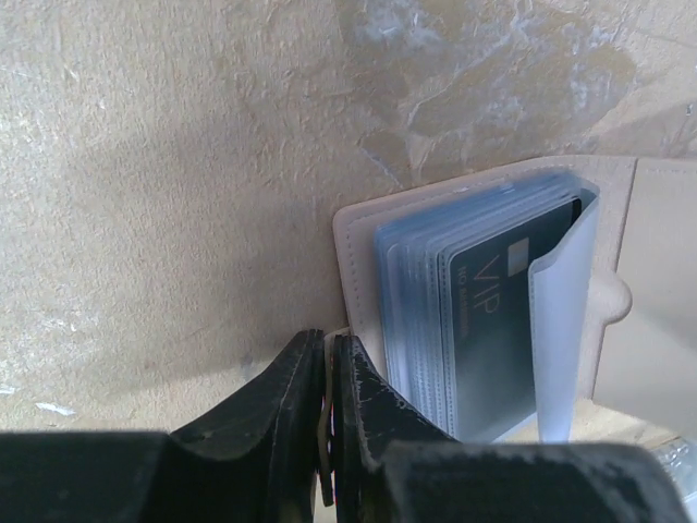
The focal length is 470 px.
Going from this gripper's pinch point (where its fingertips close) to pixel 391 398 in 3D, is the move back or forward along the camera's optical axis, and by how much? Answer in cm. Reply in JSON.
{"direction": "back", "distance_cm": 5.8}

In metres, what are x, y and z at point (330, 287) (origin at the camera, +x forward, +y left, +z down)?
(0.147, 0.006, 0.008)

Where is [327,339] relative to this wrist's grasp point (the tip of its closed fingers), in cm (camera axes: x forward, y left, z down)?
(-1.0, 0.0, -0.2)

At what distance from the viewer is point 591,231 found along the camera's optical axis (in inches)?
5.69

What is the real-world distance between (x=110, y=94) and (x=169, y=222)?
0.107ft

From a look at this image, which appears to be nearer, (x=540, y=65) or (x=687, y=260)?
(x=540, y=65)

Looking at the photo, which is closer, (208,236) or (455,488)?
(455,488)

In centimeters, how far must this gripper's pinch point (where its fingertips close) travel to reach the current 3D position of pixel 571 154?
10.3

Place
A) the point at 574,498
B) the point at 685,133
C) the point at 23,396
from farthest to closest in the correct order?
the point at 685,133 > the point at 23,396 > the point at 574,498

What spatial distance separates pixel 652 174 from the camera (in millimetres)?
165

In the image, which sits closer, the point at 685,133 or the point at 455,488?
the point at 455,488

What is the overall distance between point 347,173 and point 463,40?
0.048m

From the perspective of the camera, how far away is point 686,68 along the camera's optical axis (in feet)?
0.529

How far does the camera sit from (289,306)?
0.473ft

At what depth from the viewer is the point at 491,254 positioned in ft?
0.444

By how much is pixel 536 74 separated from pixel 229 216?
0.330ft

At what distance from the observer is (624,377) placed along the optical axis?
0.193 m

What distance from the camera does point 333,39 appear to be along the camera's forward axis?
0.117 meters

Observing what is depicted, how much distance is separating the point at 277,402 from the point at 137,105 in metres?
0.074

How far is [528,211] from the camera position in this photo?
5.52 inches

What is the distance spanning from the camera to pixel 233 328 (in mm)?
140

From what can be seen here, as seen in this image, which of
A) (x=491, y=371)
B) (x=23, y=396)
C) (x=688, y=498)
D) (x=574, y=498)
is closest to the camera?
(x=574, y=498)

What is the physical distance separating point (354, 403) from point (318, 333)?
0.051 m

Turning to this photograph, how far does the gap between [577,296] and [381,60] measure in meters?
0.092

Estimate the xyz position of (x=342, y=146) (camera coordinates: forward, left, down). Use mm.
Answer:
(129, 2, -31)

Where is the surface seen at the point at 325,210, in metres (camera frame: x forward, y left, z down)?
(0.135, 0.007, -0.014)

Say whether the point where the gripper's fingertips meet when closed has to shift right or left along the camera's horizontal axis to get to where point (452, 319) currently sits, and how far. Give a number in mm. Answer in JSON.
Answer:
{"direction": "right", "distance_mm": 36}
